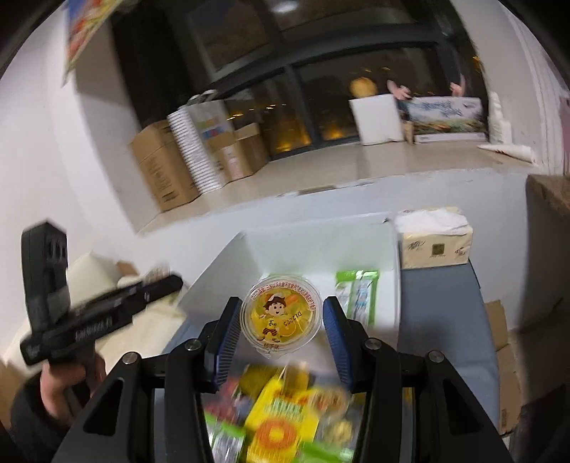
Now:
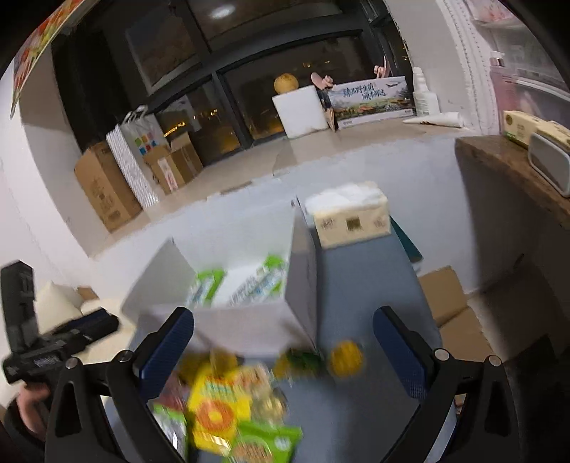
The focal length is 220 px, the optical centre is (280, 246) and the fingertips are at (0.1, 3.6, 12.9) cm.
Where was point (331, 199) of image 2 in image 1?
[421, 220]
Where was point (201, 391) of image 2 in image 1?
[265, 407]
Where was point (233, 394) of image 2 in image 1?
[301, 413]
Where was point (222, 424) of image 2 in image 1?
[282, 442]
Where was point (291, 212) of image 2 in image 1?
[387, 229]
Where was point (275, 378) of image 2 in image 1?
[353, 403]
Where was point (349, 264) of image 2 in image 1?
[428, 289]
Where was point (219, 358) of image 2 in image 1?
[292, 374]
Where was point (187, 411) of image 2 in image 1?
[244, 426]
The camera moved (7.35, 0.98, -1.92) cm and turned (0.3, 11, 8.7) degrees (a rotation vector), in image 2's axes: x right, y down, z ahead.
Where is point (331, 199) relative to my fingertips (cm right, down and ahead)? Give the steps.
Same point in image 1: (421, 220)
Lens distortion: too large to triangulate
Estimated depth ≈ 35.3 cm
Right of the camera ≈ 8.4 cm
Down from the camera ≈ -7.8 cm
Offset = (right, down, depth) - fingertips = (8.4, -7.8, 35.3) - (0.1, 3.6, 12.9) = (8.3, -11.4, 22.4) cm
Would closing now pinch that exact spot? no
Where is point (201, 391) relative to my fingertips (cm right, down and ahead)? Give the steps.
Same point in image 1: (265, 407)
Lens distortion: too large to triangulate
Estimated depth ≈ 22.3 cm
Right of the camera ≈ -10.2 cm
Down from the camera ≈ 18.6 cm
Offset = (right, down, depth) - fingertips = (-10.2, 18.6, 22.3) - (0.1, 3.6, 12.9) = (-10.3, 15.0, 9.4) cm
Would closing now pinch that exact spot? no
